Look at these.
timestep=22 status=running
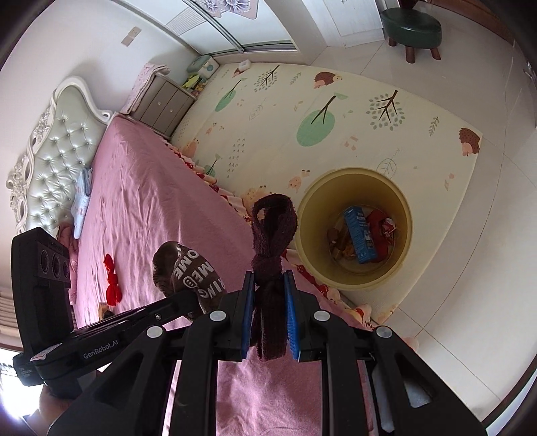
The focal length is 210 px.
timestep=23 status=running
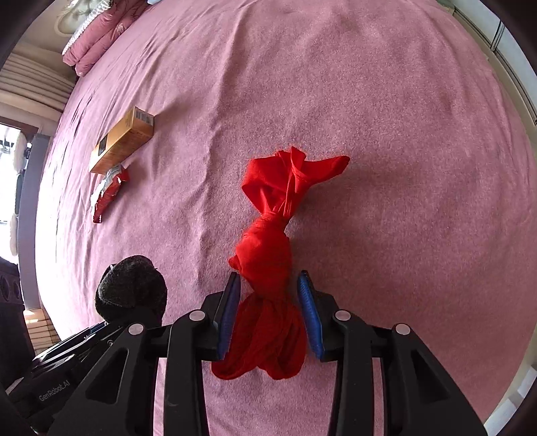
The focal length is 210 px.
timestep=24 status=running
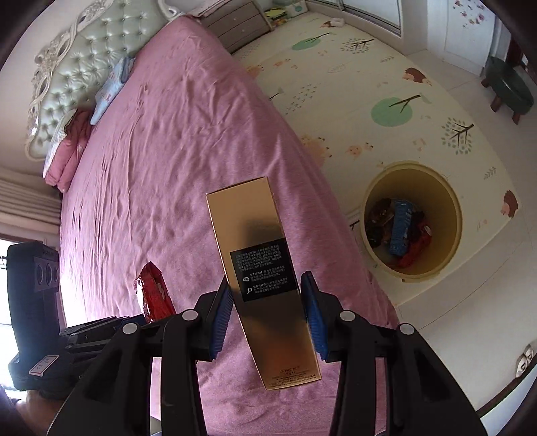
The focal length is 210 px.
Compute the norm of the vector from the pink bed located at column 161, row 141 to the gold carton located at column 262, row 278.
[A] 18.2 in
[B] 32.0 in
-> [A] 18.2 in
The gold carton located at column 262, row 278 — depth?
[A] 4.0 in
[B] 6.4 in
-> [A] 4.0 in
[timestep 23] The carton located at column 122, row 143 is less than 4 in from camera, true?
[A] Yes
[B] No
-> [B] No
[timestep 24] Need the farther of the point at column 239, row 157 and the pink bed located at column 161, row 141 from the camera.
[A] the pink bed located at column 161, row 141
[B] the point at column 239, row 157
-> [A] the pink bed located at column 161, row 141
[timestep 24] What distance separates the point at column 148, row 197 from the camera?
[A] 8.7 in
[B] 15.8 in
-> [B] 15.8 in
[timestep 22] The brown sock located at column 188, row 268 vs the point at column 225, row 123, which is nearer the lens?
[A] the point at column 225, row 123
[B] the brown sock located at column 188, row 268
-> [B] the brown sock located at column 188, row 268
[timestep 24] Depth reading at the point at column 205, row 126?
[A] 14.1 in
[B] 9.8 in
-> [A] 14.1 in
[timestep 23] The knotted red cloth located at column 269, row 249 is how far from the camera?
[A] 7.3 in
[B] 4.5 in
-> [B] 4.5 in
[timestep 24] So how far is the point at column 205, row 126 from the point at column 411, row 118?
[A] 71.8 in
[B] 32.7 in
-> [B] 32.7 in
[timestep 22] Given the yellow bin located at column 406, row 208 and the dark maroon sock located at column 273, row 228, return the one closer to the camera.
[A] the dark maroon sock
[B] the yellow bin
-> [A] the dark maroon sock
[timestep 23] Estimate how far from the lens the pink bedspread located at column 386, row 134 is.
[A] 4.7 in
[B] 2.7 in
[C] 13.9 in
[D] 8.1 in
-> [A] 4.7 in
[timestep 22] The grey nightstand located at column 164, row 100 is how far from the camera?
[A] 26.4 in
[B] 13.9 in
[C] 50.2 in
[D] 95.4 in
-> [C] 50.2 in
